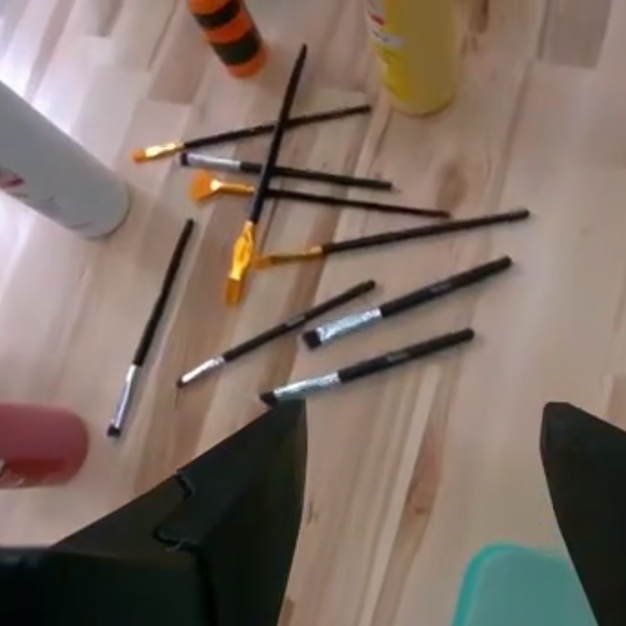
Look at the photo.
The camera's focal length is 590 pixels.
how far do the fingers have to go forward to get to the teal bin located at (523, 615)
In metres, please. 0.145 metres
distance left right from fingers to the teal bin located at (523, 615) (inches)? right 2.8 inches
